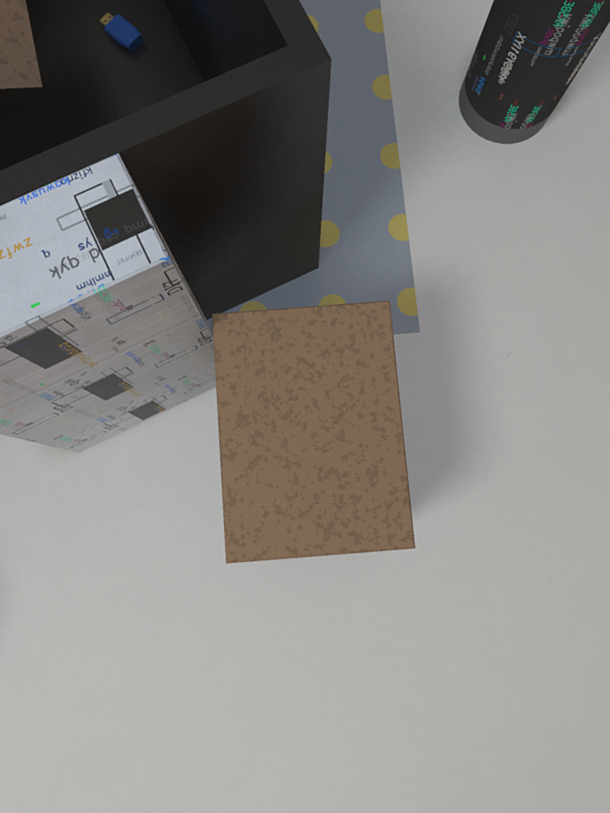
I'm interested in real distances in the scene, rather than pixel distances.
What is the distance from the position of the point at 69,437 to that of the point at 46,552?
0.074 metres

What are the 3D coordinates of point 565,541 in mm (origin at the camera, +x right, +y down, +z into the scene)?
(141, 73, 334)

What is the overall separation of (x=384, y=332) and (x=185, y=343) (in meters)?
0.082

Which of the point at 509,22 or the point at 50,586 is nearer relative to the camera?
the point at 509,22

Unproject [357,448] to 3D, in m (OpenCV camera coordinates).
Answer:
(0.021, 0.017, 0.245)

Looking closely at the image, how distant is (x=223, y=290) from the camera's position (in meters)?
0.324

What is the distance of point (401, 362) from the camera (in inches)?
13.75

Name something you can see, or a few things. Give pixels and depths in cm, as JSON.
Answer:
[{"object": "box", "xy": [310, 433], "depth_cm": 24.6}]

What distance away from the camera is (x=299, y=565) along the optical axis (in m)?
0.332

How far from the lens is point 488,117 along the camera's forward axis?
353 mm

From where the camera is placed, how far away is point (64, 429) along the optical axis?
0.287 m

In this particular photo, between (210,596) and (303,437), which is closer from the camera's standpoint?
(303,437)

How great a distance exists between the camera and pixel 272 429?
0.807ft

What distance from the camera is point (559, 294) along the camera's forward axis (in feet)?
1.167

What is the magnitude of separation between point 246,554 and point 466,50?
1.096 ft

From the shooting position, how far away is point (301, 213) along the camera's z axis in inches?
11.06

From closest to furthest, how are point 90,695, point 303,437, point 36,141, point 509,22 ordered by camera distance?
point 303,437 < point 509,22 < point 90,695 < point 36,141

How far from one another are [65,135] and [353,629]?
0.329 m
